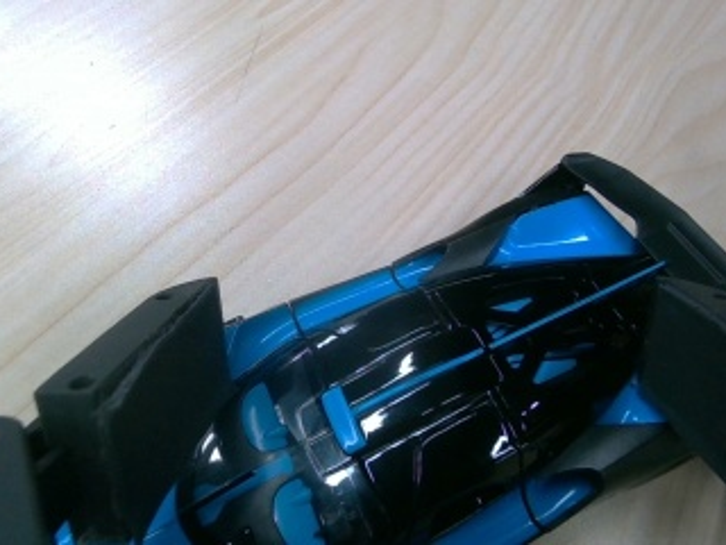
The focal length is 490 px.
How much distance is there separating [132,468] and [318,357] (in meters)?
0.039

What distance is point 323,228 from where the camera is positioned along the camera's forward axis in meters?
0.148

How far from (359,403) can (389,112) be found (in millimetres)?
119

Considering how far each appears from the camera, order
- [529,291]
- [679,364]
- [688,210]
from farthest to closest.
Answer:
[688,210] → [529,291] → [679,364]

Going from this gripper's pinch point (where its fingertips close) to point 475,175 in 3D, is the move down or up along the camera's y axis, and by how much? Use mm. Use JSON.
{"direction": "up", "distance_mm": 39}

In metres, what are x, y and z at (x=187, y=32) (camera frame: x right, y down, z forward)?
(-0.069, -0.095, 0.197)

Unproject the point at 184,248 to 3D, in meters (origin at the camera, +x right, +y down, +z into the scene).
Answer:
(-0.052, -0.007, 0.146)

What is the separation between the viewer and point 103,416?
6.1 centimetres

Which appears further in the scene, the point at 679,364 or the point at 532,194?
the point at 532,194

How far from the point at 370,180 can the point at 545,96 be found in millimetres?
76

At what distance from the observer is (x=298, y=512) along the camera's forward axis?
0.087 meters

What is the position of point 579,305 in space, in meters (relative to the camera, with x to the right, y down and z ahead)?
(0.044, 0.007, 0.097)

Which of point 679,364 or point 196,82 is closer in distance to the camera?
point 679,364

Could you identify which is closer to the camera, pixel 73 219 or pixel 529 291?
pixel 529 291

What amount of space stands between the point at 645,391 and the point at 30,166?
0.185 m

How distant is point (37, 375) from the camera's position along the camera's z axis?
0.127 metres

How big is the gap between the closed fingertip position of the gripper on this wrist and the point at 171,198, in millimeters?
91

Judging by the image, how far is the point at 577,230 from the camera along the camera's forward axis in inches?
4.42

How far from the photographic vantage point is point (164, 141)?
0.167 m

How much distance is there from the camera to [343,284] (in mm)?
114

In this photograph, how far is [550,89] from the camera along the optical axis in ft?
0.589

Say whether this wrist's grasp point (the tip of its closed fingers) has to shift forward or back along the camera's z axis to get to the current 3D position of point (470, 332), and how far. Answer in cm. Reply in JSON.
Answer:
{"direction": "back", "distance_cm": 2.0}

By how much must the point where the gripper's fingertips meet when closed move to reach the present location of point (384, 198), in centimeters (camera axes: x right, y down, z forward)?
(-0.8, -3.1, 4.1)

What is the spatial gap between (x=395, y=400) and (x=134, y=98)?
0.498ft

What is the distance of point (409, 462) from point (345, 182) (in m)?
0.097

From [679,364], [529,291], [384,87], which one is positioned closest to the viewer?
[679,364]

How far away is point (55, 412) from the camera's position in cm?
6.1
